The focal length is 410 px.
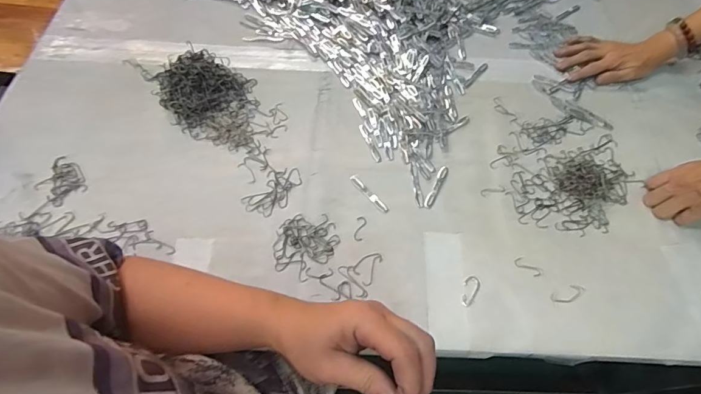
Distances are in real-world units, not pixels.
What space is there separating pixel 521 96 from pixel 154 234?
0.57m

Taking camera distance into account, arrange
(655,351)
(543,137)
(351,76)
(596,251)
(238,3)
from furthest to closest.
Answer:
(238,3)
(351,76)
(543,137)
(596,251)
(655,351)

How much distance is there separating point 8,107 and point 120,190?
0.24 meters

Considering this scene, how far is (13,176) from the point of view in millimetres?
575

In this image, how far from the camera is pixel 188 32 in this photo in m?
0.72

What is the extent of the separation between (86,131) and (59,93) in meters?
0.10

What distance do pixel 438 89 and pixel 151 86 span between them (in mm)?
448

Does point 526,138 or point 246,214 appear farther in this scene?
point 526,138

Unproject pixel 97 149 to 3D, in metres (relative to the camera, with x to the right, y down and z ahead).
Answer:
(-0.358, -0.067, 0.599)

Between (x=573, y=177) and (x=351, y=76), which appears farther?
(x=351, y=76)

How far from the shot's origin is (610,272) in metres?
0.49

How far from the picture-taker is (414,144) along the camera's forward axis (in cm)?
59.4

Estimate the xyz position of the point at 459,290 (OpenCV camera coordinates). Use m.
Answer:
(0.131, 0.112, 0.484)

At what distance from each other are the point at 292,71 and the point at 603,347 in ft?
1.91

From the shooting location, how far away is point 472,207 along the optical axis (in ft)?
1.77

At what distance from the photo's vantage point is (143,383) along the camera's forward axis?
11.38 inches

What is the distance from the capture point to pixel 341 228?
53.0 centimetres

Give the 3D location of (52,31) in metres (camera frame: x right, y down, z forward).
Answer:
(-0.506, -0.283, 0.720)

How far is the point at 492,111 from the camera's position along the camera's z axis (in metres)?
0.63

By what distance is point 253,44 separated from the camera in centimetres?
71.1

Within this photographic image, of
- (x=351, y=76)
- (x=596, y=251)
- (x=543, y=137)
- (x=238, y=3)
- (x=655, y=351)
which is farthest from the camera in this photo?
(x=238, y=3)

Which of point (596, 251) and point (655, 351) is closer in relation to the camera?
point (655, 351)

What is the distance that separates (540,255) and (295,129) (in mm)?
380
